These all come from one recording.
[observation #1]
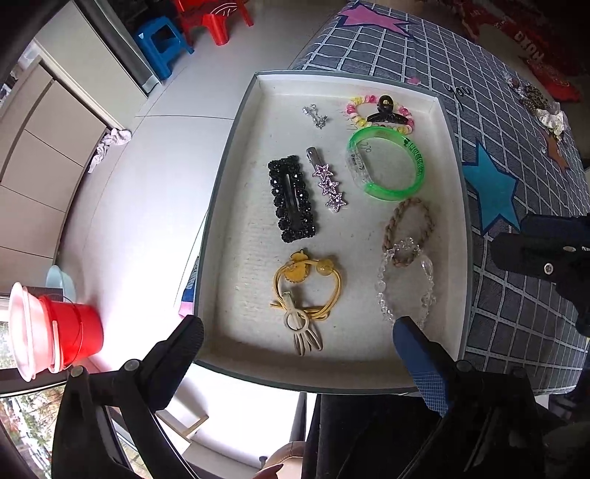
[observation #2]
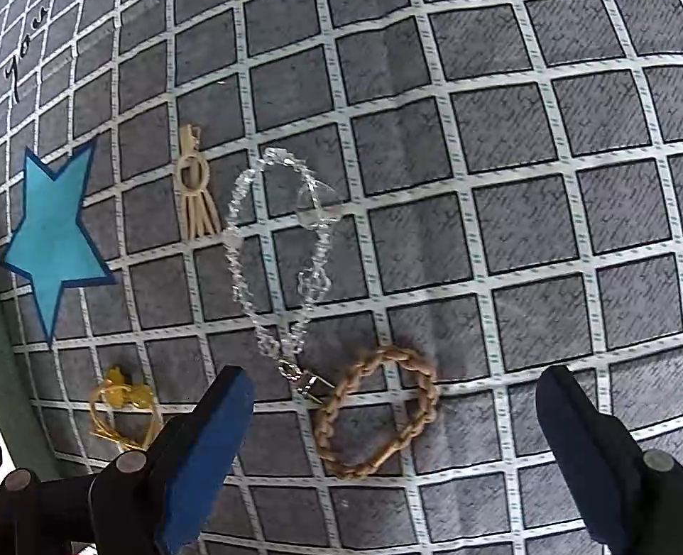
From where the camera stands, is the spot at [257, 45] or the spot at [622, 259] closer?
Going with the spot at [622, 259].
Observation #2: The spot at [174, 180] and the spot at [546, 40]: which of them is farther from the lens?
The spot at [174, 180] is the farther one.
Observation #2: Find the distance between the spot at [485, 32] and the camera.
It's roughly 15.5 centimetres from the lens.
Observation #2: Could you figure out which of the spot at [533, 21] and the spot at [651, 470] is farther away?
The more distant is the spot at [533, 21].
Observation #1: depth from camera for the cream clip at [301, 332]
16.9 centimetres.
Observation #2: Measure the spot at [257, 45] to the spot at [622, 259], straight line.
Estimated: 18.8 centimetres.
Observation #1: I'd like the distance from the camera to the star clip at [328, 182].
Looks like 18.6 centimetres.
